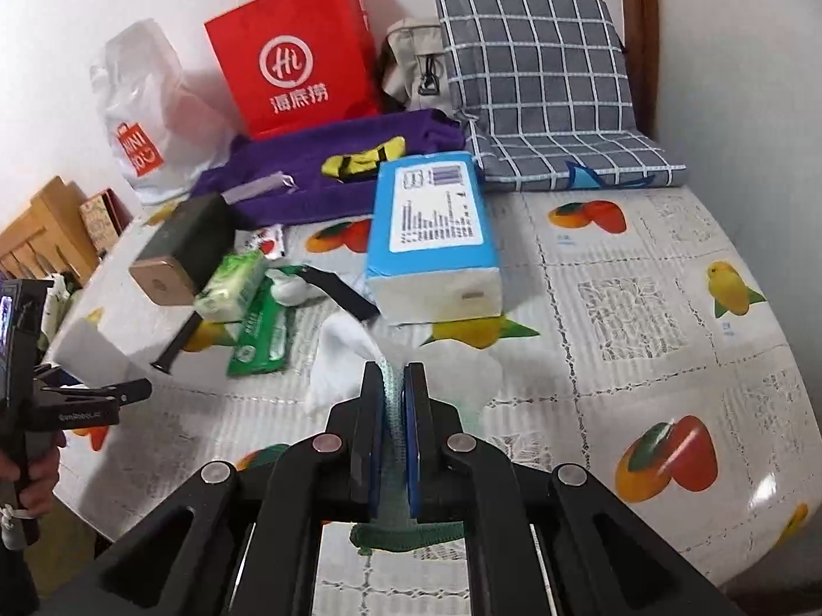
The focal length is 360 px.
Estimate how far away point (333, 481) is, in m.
0.066
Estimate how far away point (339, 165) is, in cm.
42.0
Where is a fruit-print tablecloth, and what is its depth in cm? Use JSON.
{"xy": [648, 322], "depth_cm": 21.9}
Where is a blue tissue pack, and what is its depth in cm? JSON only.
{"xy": [433, 247], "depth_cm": 23.8}
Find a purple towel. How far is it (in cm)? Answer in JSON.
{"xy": [317, 143], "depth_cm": 52.1}
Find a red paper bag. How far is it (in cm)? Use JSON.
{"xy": [294, 55], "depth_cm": 43.9}
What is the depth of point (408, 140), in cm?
48.0
